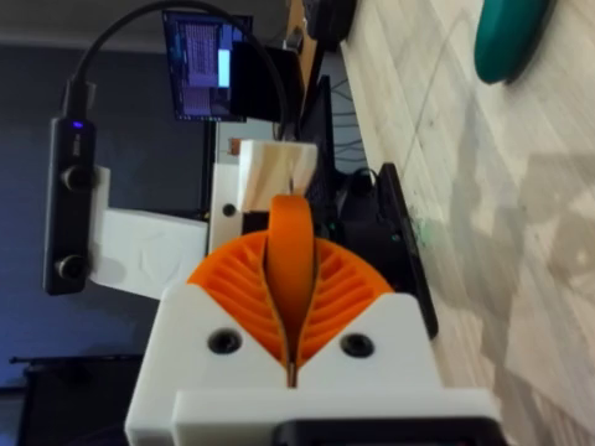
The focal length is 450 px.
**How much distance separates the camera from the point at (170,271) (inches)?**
That's 11 inches.

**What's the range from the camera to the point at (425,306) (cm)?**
42 centimetres.

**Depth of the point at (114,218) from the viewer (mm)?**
267 millimetres or so.

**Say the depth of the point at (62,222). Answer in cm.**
Depth: 25 centimetres.

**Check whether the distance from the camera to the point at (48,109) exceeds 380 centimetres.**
No

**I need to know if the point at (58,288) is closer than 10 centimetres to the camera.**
No

